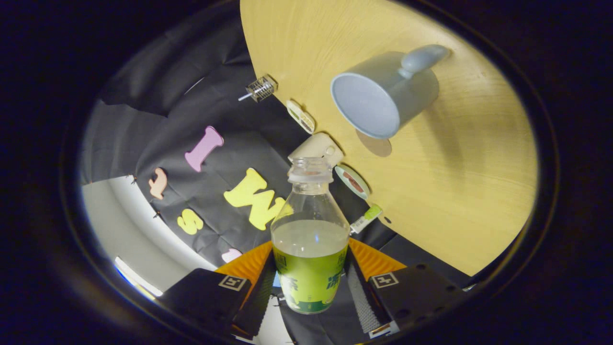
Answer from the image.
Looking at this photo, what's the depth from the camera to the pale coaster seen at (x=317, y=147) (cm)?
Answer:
49.1 centimetres.
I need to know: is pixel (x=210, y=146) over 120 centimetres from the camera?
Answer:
No.
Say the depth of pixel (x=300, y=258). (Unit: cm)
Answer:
8.5 centimetres.
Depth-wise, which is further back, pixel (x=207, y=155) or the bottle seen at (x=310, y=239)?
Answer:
Pixel (x=207, y=155).
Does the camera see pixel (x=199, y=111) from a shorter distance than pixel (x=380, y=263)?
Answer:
No.
